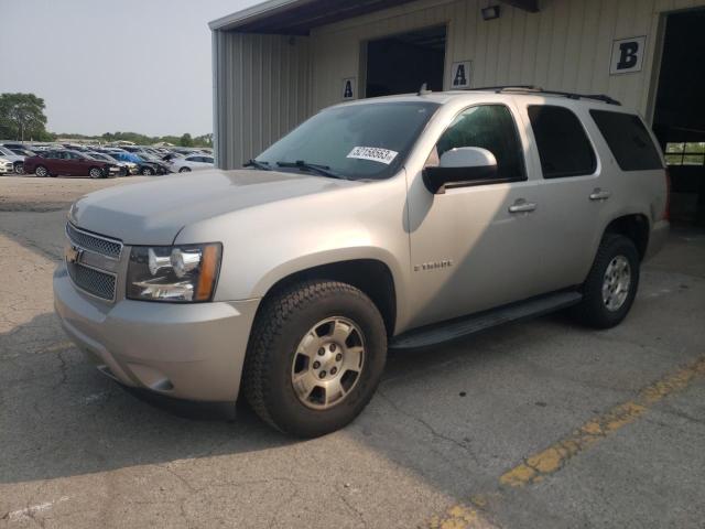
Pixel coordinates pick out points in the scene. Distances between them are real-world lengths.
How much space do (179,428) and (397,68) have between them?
566 inches

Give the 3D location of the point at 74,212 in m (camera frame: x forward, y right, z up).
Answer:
(3.33, -1.63, 0.31)

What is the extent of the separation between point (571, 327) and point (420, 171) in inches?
97.8

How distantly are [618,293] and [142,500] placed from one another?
414 cm

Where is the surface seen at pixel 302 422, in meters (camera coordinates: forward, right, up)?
(2.93, -0.26, -0.81)

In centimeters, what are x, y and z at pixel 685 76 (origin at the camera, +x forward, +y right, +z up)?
(1491, 872, 492)

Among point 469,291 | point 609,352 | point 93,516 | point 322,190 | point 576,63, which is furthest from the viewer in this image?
point 576,63

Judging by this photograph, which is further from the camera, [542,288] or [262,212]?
[542,288]

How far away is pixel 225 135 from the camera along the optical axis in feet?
40.9

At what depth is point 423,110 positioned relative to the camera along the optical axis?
12.0 ft

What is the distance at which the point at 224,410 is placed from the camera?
2.76m

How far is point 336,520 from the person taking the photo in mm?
2412

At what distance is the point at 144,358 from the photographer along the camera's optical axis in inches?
102

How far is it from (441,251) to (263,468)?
1.57 metres

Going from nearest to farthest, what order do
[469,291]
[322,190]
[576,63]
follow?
[322,190] < [469,291] < [576,63]

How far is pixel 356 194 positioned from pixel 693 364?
299cm

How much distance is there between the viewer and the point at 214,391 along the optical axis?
2.69 m

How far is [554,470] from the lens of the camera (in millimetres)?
2799

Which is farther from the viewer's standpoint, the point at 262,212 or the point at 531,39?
the point at 531,39

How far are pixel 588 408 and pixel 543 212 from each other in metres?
1.36

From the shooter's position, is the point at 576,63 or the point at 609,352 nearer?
the point at 609,352

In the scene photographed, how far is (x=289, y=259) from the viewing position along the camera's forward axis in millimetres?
2740

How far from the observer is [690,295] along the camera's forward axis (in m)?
6.25
